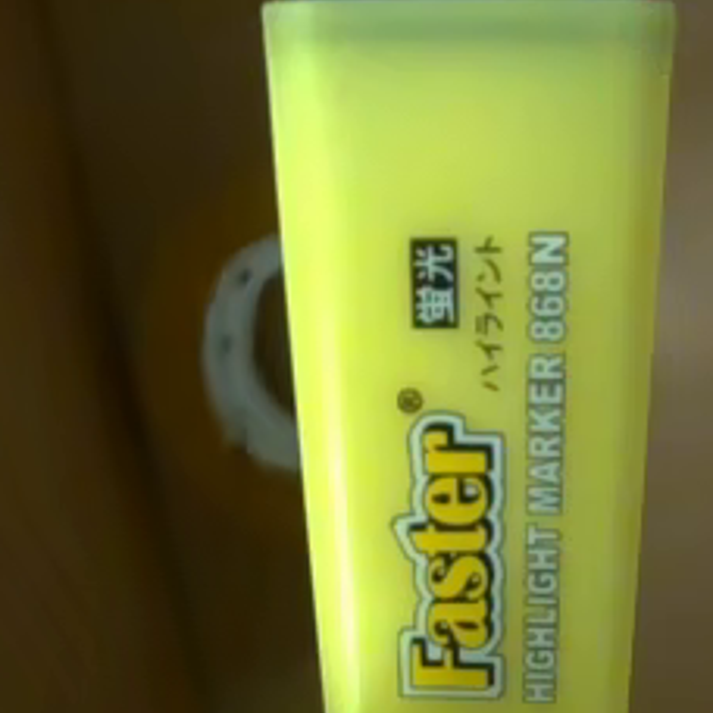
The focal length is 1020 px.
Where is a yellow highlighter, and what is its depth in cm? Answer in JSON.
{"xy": [467, 32], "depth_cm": 6.0}
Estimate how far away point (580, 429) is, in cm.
6.8
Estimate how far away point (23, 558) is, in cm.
13.1
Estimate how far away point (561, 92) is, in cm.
6.1
